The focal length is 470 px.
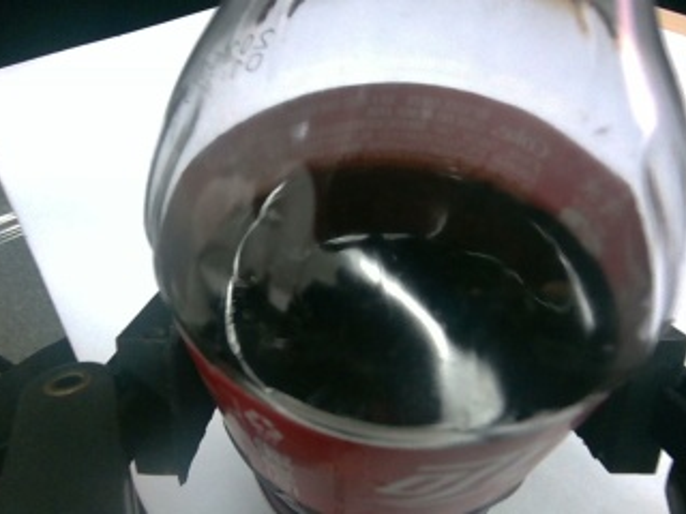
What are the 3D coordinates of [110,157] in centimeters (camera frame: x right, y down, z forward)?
(-15.6, -6.7, 30.9)

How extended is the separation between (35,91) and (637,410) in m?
0.45

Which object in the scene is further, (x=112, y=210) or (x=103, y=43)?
(x=103, y=43)

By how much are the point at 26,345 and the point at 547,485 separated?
123.4cm

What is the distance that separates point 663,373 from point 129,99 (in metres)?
0.38

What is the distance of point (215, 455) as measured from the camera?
0.589ft

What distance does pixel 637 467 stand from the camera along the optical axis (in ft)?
0.26

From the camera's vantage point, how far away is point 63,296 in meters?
0.24

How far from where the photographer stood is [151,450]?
0.07 metres

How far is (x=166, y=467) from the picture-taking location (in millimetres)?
75

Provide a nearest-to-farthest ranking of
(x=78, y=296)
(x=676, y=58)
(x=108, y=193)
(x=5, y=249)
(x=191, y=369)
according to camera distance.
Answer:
1. (x=191, y=369)
2. (x=78, y=296)
3. (x=108, y=193)
4. (x=676, y=58)
5. (x=5, y=249)

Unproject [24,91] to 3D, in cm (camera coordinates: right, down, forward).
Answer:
(-25.8, -13.5, 37.1)

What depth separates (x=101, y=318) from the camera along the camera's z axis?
225 millimetres

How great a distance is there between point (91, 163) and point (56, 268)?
90 millimetres

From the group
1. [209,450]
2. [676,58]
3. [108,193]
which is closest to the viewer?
[209,450]

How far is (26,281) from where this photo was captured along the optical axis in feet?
3.94

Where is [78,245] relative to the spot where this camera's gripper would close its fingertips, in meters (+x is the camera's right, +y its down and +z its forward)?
(-0.155, -0.013, 0.145)

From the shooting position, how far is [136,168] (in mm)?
300

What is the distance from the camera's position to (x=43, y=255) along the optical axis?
0.839ft

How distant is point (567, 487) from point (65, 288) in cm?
24.5

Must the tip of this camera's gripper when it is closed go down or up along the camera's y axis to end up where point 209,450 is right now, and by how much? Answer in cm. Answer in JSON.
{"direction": "down", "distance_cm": 6.9}

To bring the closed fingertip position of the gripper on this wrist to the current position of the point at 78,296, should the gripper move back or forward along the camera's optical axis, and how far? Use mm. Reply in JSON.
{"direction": "forward", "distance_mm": 123}

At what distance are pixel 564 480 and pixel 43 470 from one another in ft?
0.56

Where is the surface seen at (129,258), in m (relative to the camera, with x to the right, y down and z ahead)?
(-0.115, 0.001, 0.249)

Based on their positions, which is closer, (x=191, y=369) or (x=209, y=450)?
(x=191, y=369)

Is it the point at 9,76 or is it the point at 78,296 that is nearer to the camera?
the point at 78,296

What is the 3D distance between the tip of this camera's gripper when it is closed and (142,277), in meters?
0.17
